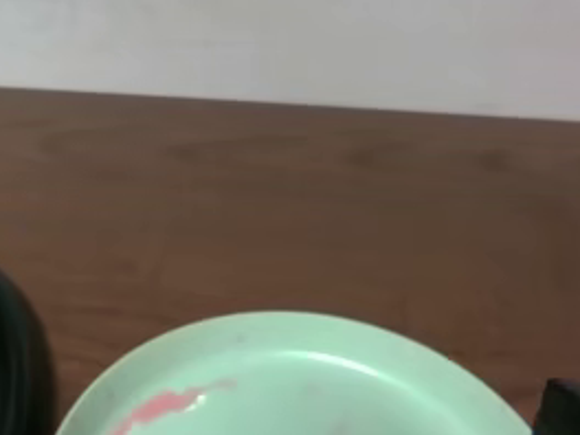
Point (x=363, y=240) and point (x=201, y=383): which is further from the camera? point (x=363, y=240)
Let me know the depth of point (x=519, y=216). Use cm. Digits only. 48.4
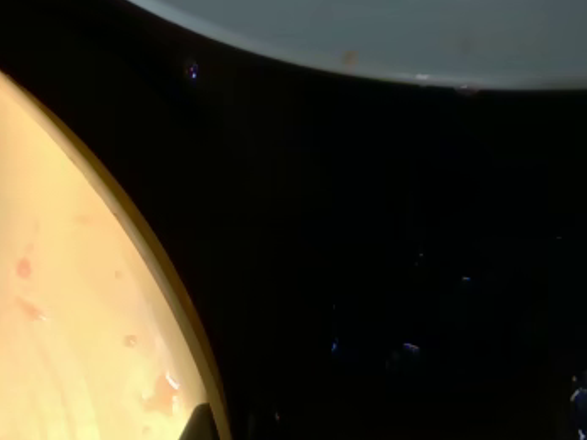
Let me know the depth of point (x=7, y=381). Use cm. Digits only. 10.2
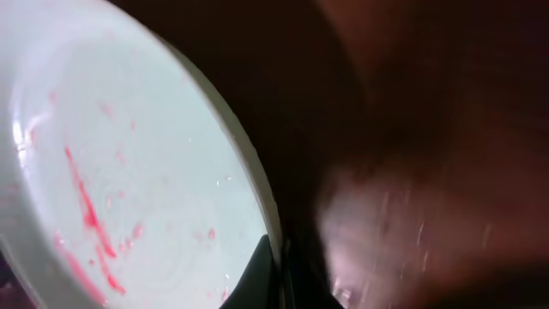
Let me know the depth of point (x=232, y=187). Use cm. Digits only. 11.9
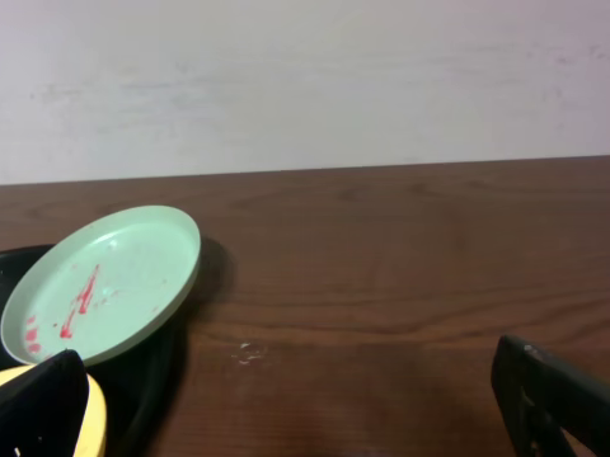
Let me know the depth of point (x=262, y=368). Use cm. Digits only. 30.5
